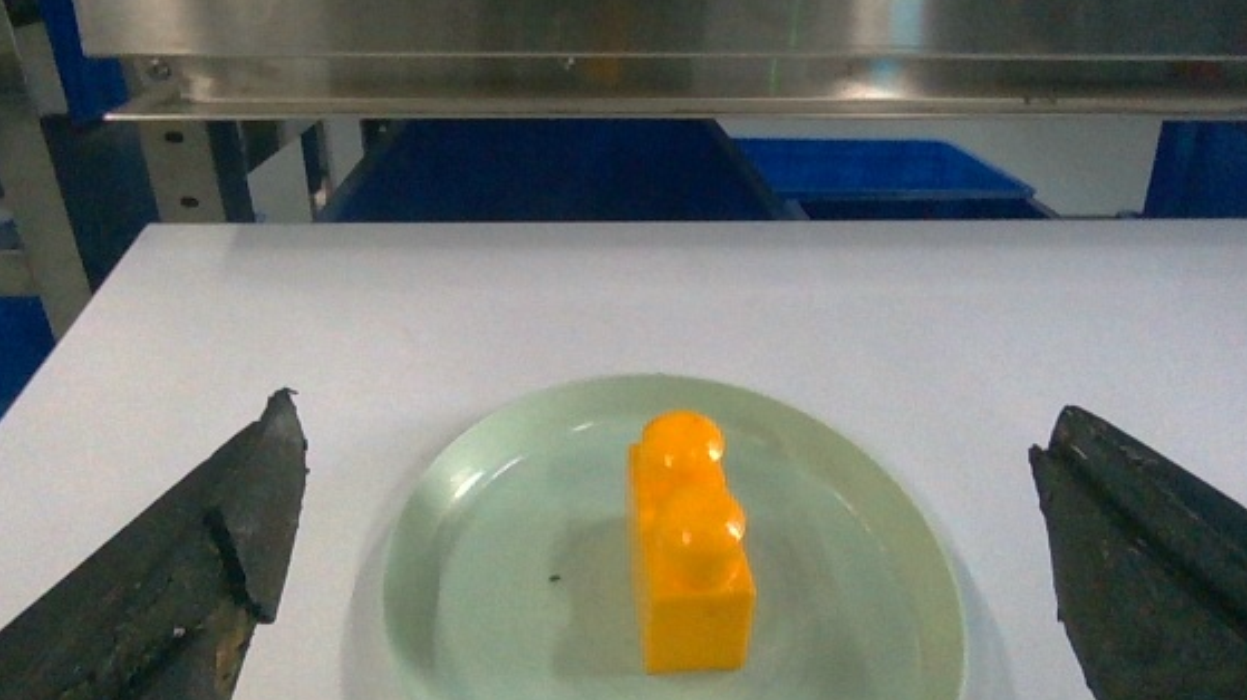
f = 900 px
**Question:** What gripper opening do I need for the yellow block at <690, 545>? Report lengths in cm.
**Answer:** 3.4 cm

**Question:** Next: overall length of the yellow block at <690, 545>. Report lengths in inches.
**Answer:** 3.1 in

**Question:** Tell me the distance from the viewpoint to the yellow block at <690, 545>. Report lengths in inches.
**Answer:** 10.1 in

